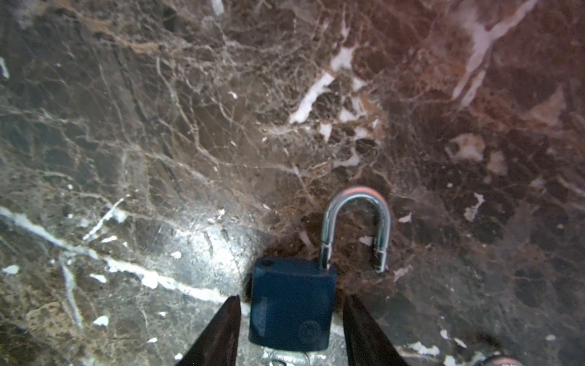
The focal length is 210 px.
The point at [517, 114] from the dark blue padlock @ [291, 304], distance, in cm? 12.5
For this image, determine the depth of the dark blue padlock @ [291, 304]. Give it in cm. 8.9
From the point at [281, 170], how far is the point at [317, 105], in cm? 3.2
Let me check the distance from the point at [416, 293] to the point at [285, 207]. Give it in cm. 7.5
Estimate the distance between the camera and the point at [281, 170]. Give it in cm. 9.7
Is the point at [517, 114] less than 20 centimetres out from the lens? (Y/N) Y
